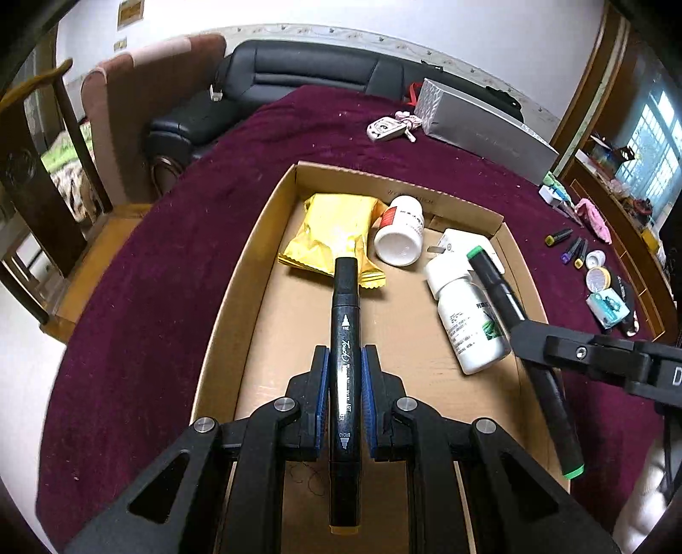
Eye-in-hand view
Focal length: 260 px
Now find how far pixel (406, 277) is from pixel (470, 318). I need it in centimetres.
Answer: Approximately 5.9 centimetres.
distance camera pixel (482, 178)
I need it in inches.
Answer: 13.6 inches from the camera.
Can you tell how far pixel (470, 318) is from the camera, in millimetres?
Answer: The depth is 140 millimetres.
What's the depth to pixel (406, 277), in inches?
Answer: Looks like 7.3 inches.
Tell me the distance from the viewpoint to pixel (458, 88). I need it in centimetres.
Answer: Depth: 103.1 centimetres.
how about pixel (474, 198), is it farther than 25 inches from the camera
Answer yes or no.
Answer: no
